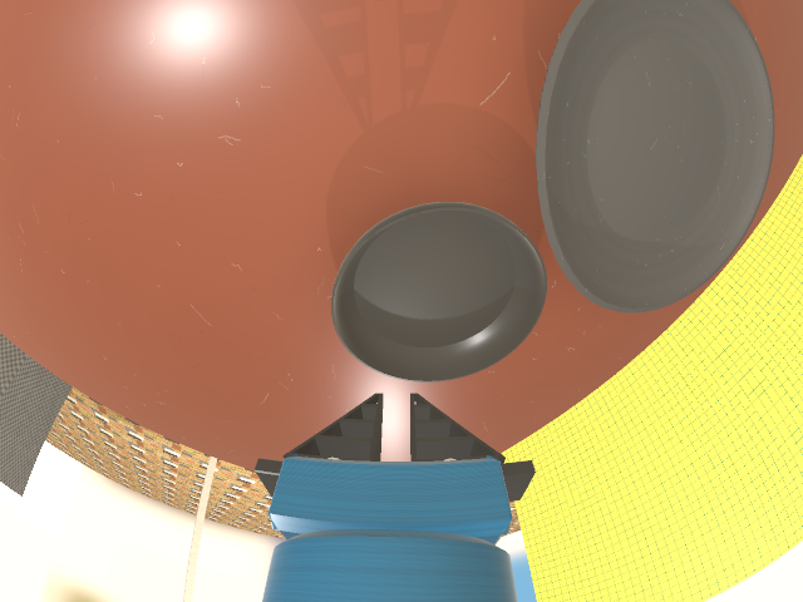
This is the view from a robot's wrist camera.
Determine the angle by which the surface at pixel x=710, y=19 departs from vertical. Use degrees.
60
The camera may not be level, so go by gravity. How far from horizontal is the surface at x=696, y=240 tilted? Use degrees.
23
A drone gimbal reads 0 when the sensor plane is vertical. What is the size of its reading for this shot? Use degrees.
52
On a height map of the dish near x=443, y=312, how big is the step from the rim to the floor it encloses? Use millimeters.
20
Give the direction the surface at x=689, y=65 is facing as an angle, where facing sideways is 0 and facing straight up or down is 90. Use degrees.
90
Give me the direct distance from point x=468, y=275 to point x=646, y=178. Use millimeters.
120
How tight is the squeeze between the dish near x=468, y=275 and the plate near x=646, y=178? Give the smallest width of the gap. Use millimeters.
6
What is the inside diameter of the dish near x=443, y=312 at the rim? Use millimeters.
106
